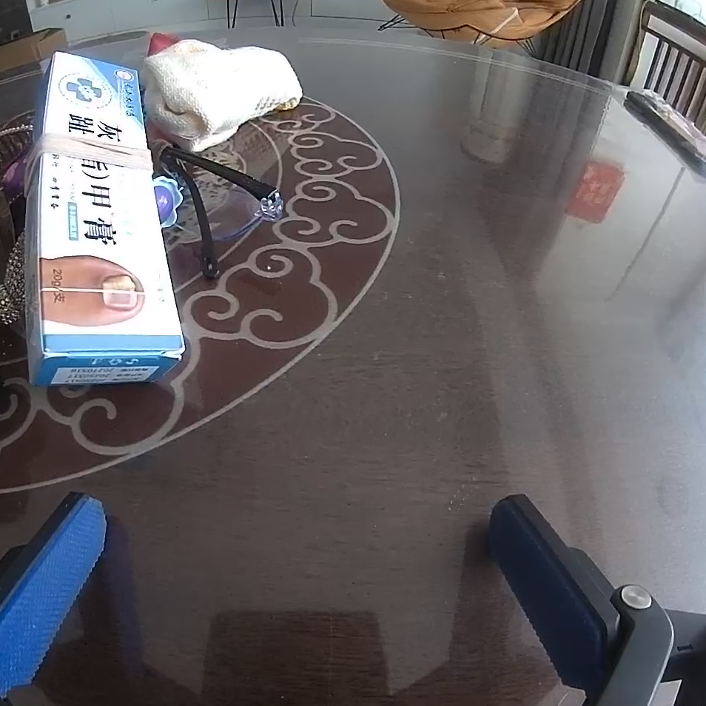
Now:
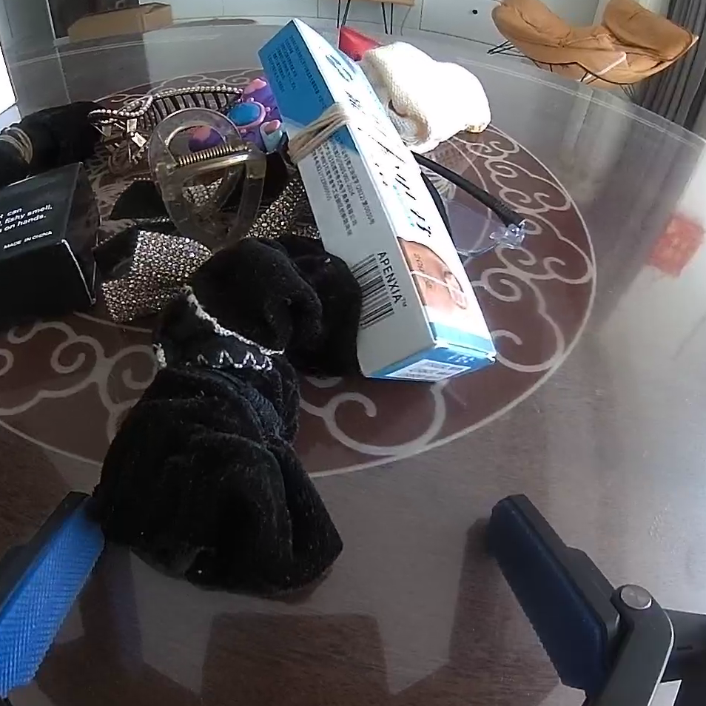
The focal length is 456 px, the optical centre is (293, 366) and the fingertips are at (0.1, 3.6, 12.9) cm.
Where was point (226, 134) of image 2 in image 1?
out of view
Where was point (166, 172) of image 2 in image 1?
out of view
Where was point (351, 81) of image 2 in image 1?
[94, 99]
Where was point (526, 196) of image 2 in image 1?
[327, 163]
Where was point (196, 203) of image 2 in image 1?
out of view
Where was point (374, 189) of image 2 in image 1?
[41, 214]
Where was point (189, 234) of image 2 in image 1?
out of view
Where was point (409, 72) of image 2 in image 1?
[191, 69]
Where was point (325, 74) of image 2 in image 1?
[51, 103]
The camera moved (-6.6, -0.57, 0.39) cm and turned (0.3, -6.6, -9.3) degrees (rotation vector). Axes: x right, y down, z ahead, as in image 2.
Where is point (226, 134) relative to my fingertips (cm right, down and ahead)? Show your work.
Same point in image 1: out of view, so can't triangulate
Estimated depth ≈ 14.1 cm
Right of the camera ≈ -2.3 cm
Down from the camera ≈ -8.0 cm
Offset = (right, down, depth) - fingertips = (-2.3, -8.0, 14.1) - (0.1, 3.6, 12.9) = (-2.4, -11.6, 1.2) cm
Between the fingers? no
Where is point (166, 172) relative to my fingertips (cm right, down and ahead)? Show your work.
Same point in image 1: out of view, so can't triangulate
Estimated depth ≈ 13.9 cm
Right of the camera ≈ -4.3 cm
Down from the camera ≈ -6.5 cm
Offset = (right, down, depth) - fingertips = (-4.3, -6.5, 13.9) - (0.1, 3.6, 12.9) = (-4.4, -10.1, 1.0) cm
Between the fingers? no
